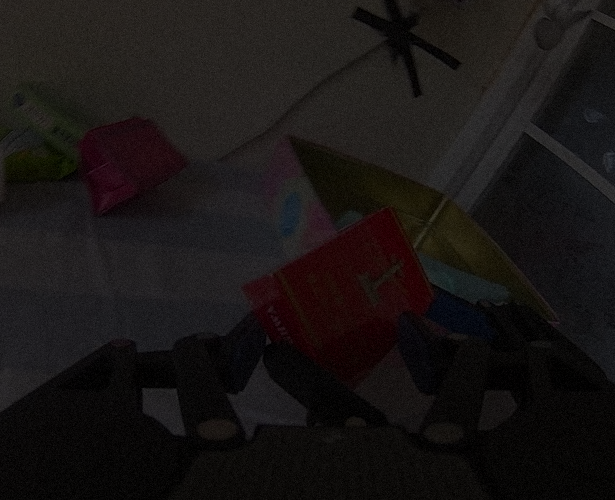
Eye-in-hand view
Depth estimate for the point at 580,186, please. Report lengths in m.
In this image, the depth of the point at 580,186 is roughly 0.524 meters.

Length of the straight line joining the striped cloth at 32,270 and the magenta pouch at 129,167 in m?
The striped cloth at 32,270 and the magenta pouch at 129,167 sit about 0.115 meters from each other.

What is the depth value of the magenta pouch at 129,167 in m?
The magenta pouch at 129,167 has a depth from the camera of 0.280 meters.

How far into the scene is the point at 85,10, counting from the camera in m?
The point at 85,10 has a depth from the camera of 0.285 meters.

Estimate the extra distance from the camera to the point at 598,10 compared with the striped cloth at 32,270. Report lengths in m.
Measured from the camera, the point at 598,10 sits behind the striped cloth at 32,270 by 0.240 meters.

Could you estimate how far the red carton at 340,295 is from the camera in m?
In camera coordinates, the red carton at 340,295 has a depth of 0.152 meters.

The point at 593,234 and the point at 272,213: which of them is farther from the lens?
Of the point at 593,234 and the point at 272,213, the one sitting further away is the point at 593,234.

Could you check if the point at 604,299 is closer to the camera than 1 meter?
yep

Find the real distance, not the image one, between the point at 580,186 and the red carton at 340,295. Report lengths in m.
Taking depth into account, the point at 580,186 and the red carton at 340,295 are 0.594 meters apart.

